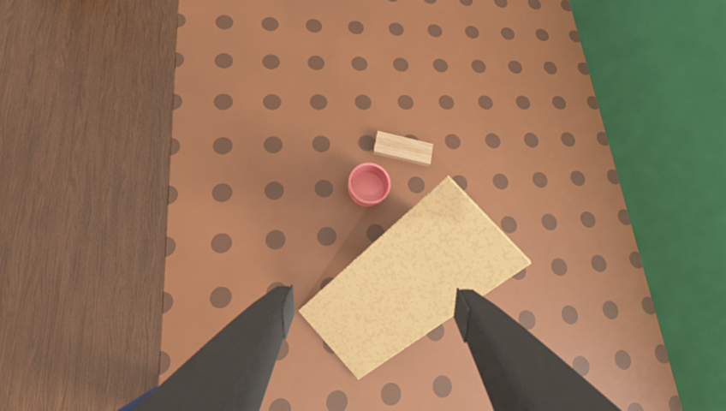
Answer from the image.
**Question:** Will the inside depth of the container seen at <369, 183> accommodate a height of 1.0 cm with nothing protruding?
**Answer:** Yes.

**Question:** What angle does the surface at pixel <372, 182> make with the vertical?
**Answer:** 90 degrees.

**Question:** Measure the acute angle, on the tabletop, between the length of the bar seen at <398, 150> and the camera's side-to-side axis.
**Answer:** 10 degrees.

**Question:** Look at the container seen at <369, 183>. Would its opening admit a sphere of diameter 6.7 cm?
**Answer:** No.

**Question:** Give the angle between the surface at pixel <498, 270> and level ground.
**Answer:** 39 degrees.

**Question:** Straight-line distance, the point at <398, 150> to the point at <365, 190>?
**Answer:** 6.2 cm.

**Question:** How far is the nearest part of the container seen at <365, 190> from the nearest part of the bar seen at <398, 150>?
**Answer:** 2.2 cm.

